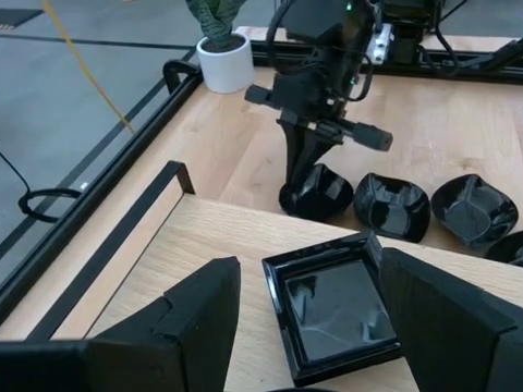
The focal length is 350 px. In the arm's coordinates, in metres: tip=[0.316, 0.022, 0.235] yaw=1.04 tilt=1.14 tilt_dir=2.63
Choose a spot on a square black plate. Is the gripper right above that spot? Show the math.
Square black plate: pixel (338, 333)
Spot straight below the gripper: (305, 354)
Offset right in the picture ≈ 0.016 m
Offset up in the picture ≈ 0.009 m
Picture right, in the arm's axes = (cos(yaw), sin(yaw)) = (cos(1.04), sin(1.04)) = (0.506, 0.862)
Picture up, in the arm's axes = (-sin(yaw), cos(yaw)) = (-0.862, 0.506)
Move = offset right · picture right + offset up · picture up = 0.016 · (0.506, 0.862) + 0.009 · (-0.862, 0.506) = (0.000, 0.018) m
New position = tip + move = (0.316, 0.022) + (0.000, 0.018) = (0.316, 0.040) m
Distance to move = √(0.000² + 0.018²) = 0.018 m
Lined up (within 0.02 m)? 0.018 < 0.02, so yes
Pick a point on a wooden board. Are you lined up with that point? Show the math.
Wooden board: pixel (211, 229)
Spot straight below the gripper: (305, 354)
Offset right in the picture ≈ -0.059 m
Offset up in the picture ≈ 0.094 m
Picture right, in the arm's axes = (cos(yaw), sin(yaw)) = (cos(1.04), sin(1.04)) = (0.506, 0.862)
Picture up, in the arm's axes = (-sin(yaw), cos(yaw)) = (-0.862, 0.506)
Move = offset right · picture right + offset up · picture up = -0.059 · (0.506, 0.862) + 0.094 · (-0.862, 0.506) = (-0.111, -0.003) m
New position = tip + move = (0.316, 0.022) + (-0.111, -0.003) = (0.205, 0.019) m
Distance to move = √((-0.111)² + (-0.003)²) = 0.111 m
Lined up (within 0.02 m)? 0.111 ≥ 0.02, so no
